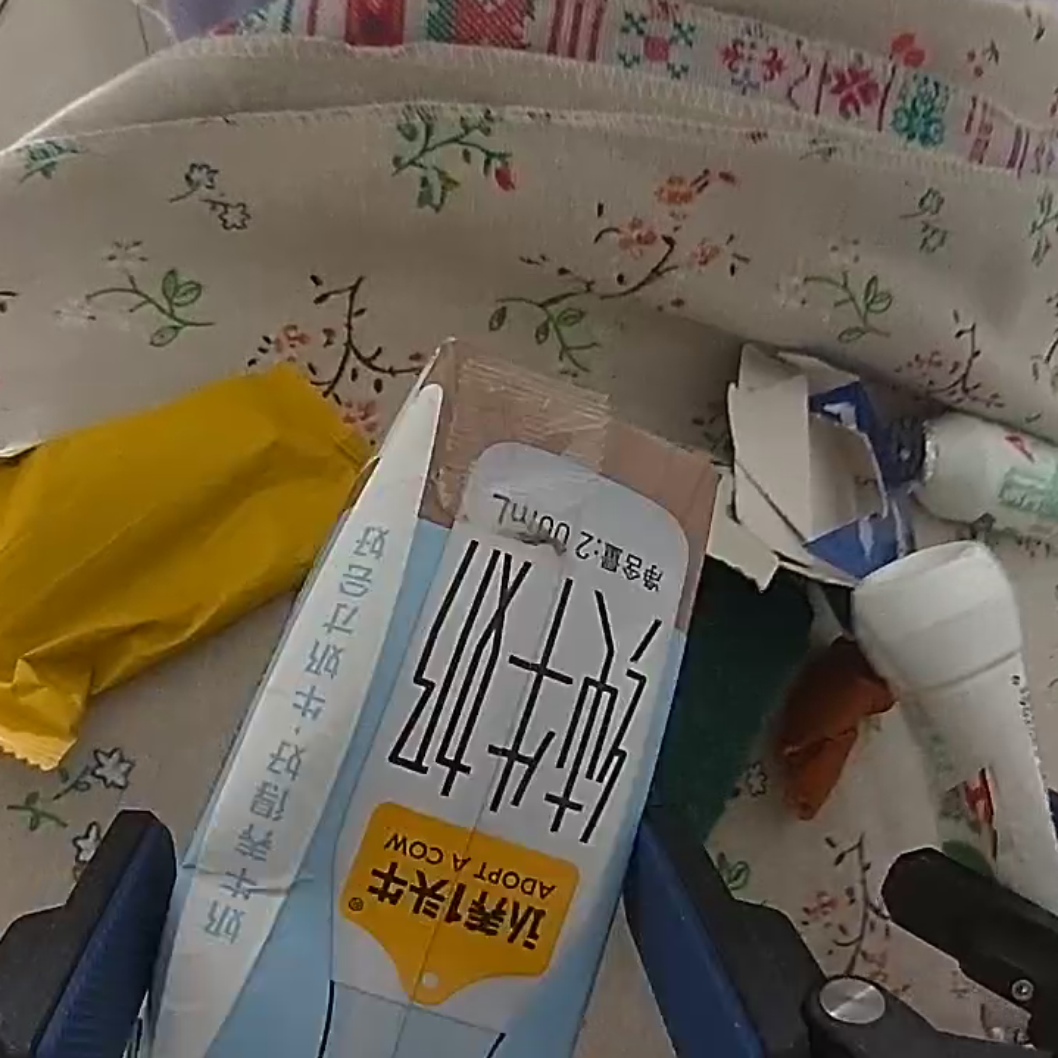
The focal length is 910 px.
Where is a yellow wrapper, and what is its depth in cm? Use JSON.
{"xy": [66, 568], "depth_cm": 18.7}
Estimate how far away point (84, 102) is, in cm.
19.8
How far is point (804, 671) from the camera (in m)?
0.24
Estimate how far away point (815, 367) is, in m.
0.25
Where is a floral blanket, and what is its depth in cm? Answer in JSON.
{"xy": [549, 177], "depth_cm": 20.6}
